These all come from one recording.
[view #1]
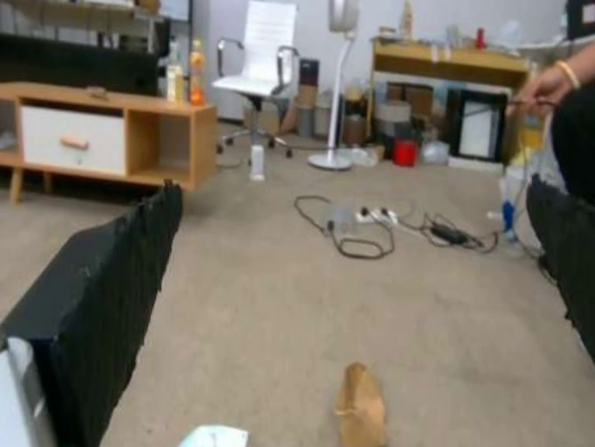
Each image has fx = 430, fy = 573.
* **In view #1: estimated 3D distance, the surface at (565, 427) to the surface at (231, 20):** 14 ft
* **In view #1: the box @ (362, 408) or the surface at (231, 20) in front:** the box @ (362, 408)
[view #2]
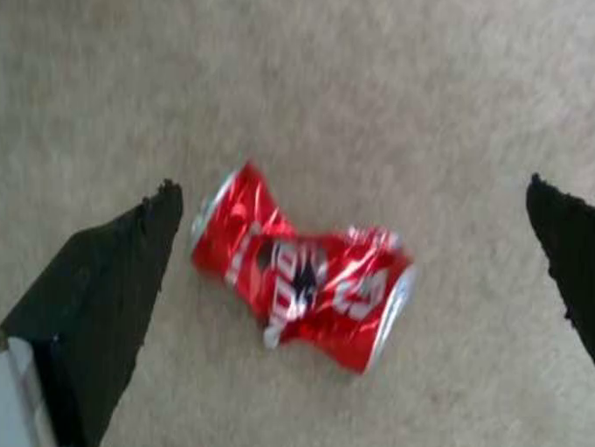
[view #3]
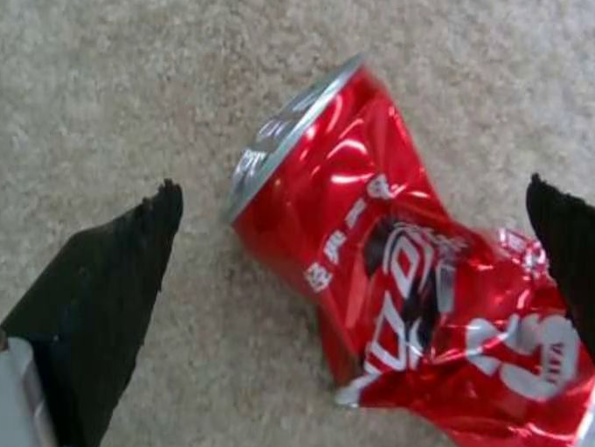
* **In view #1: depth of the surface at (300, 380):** 3 ft
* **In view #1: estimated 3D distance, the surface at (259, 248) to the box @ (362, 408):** 3 ft
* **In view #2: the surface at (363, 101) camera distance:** 1 ft
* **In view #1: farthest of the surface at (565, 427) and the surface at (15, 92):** the surface at (15, 92)
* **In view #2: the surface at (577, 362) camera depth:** 1 ft
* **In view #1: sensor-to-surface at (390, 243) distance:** 6 ft
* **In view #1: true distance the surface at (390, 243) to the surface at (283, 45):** 6 ft
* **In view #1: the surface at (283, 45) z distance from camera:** 10 ft
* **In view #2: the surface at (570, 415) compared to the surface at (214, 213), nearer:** the surface at (214, 213)
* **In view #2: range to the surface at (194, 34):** 1 ft
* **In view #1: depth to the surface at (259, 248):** 6 ft
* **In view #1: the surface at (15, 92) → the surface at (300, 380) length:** 5 ft
